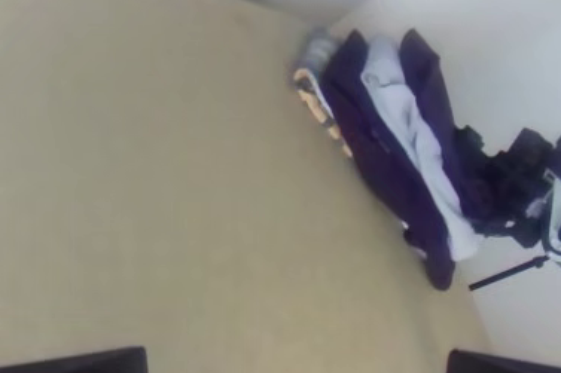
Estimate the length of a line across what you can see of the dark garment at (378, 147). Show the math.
Physical span ~ 32.3 cm
Edge pixels: (336, 50), (440, 288)
Span in the image = sqrt((440 - 336)**2 + (288 - 50)**2) = 260 px
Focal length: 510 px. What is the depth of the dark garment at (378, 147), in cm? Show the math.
Distance from the camera = focal length * physical span / span in the image = 510 * 32.3 / 260 = 63.4 cm
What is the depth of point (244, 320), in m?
0.366
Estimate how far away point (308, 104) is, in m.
0.574
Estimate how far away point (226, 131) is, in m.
0.439
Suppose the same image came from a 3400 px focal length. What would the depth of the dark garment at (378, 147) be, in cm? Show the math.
Distance from the camera = focal length * physical span / span in the image = 3400 * 32.3 / 260 = 422.4 cm
